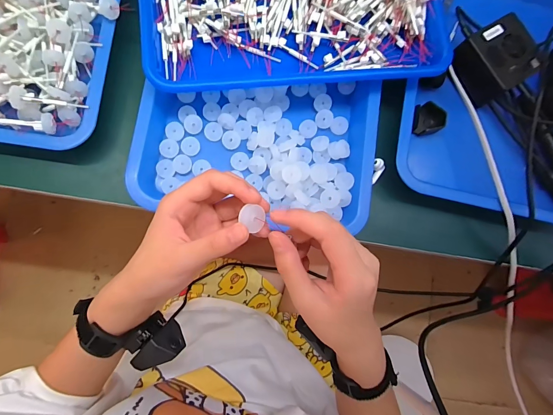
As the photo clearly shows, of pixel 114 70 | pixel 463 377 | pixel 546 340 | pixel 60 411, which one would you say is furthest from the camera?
pixel 463 377

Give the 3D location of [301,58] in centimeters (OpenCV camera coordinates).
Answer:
(2.7, -16.4, 35.0)

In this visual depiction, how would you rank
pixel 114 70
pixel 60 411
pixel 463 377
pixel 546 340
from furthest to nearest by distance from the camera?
pixel 463 377, pixel 546 340, pixel 114 70, pixel 60 411

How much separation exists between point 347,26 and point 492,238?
30.5 cm

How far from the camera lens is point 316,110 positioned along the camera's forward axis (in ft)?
1.244

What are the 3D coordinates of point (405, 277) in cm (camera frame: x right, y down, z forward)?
(53.7, 29.6, 132.3)

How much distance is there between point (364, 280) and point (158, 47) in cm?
30.9

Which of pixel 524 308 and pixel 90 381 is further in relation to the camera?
pixel 524 308

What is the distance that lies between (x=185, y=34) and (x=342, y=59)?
17.7cm

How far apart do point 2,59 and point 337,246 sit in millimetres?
352

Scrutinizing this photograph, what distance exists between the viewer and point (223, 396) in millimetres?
399

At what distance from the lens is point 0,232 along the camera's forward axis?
3.120 feet

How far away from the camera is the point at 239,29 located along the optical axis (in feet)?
1.112

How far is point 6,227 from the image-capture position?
96.4 cm

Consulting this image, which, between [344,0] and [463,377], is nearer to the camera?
[344,0]

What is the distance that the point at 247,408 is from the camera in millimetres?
394

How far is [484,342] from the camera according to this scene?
3.930ft

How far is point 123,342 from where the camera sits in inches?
10.69

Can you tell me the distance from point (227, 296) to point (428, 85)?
421 millimetres

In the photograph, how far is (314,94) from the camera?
0.386 metres

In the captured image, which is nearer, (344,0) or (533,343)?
(344,0)

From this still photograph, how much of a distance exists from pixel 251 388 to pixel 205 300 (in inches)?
5.88

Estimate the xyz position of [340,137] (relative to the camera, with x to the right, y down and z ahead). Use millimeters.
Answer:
(76, -85, 384)
